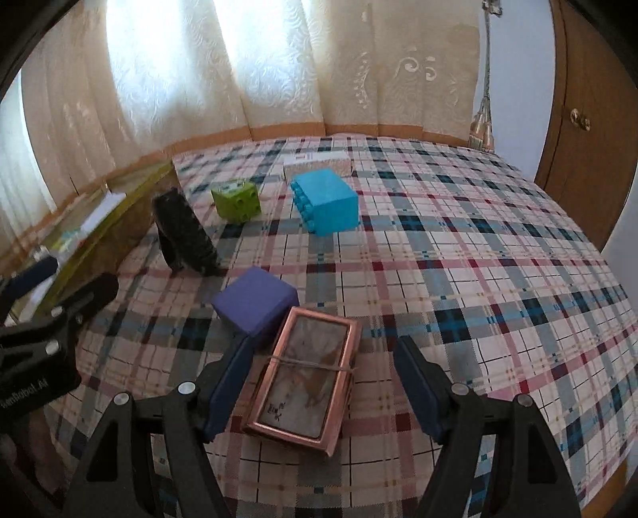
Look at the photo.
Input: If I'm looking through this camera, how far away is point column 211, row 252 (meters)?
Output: 0.172 m.
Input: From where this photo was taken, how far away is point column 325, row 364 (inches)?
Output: 4.4 in.
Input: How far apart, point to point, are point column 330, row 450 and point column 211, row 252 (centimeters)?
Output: 15.4 cm.
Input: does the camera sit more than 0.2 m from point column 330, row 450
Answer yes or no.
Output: No.
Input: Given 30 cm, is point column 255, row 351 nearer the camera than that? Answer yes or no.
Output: Yes.
